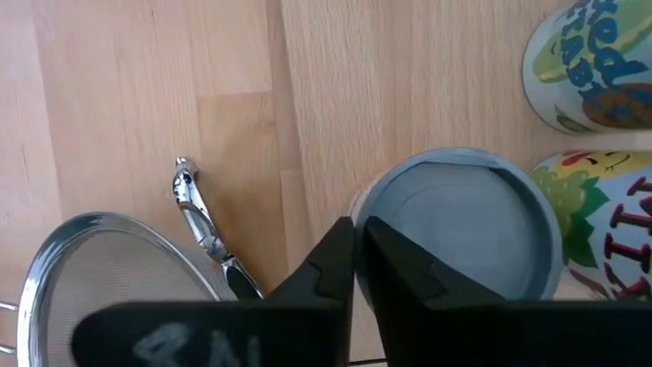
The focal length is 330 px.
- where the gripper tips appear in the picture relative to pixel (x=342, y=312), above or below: above
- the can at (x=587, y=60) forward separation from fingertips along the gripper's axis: 3.0 cm
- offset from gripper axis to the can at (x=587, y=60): right by 8.4 cm, then up by 5.6 cm
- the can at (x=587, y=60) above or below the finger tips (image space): above
